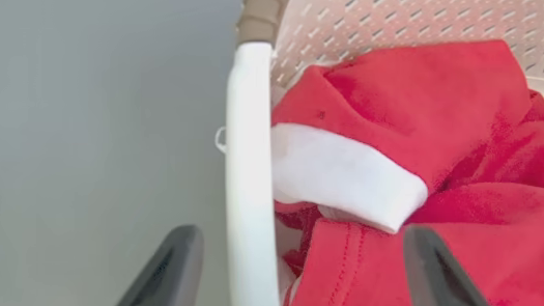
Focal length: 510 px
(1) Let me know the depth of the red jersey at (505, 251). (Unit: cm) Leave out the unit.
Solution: 15.2
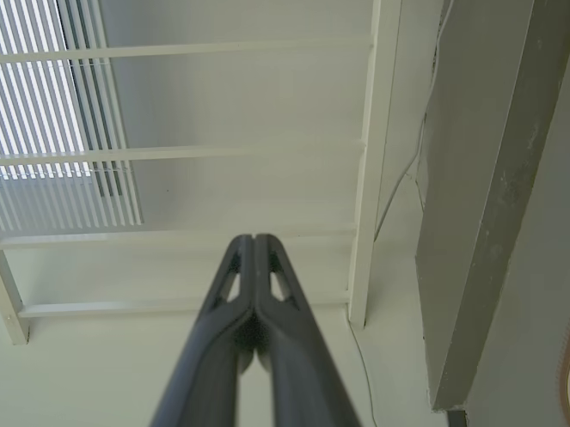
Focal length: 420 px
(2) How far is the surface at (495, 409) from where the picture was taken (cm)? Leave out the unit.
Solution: 92.6
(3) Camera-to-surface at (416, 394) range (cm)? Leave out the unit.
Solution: 106.2
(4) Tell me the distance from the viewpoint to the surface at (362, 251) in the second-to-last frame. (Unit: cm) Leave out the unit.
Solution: 13.9
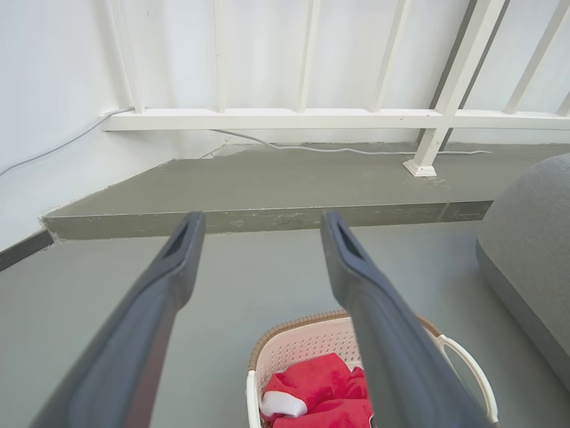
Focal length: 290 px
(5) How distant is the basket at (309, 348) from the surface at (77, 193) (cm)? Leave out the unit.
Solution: 63.8
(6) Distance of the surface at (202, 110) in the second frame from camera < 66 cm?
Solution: No
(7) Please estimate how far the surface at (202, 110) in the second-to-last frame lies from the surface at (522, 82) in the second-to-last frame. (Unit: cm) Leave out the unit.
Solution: 68.8
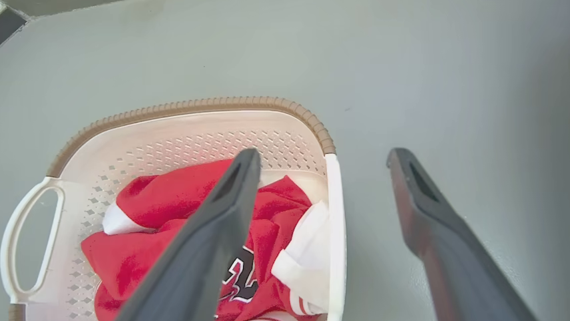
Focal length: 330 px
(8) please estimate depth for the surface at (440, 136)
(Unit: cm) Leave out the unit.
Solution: 34.1
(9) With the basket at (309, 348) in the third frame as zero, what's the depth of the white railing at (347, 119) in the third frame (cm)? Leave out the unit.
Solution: 26.5
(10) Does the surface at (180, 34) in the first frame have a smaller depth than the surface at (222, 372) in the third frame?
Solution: Yes
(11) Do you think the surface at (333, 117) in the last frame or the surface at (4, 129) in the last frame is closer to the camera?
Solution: surface at (333, 117) in the last frame
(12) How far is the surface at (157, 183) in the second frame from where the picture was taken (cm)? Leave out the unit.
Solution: 111.4
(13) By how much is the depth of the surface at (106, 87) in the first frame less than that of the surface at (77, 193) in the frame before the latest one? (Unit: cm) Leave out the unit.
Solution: 41.8
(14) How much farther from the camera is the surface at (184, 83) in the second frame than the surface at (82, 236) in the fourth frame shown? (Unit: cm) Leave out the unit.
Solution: 67.5
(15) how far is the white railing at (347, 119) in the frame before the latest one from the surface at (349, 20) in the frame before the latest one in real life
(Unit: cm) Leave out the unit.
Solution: 32.8
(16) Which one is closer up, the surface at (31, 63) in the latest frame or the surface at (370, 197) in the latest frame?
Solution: surface at (370, 197) in the latest frame
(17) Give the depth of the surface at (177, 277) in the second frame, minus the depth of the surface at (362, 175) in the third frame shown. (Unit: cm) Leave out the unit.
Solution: 20.6
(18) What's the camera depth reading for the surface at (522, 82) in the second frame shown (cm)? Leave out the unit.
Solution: 69.0
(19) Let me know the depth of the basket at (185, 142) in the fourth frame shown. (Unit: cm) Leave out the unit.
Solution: 34.5
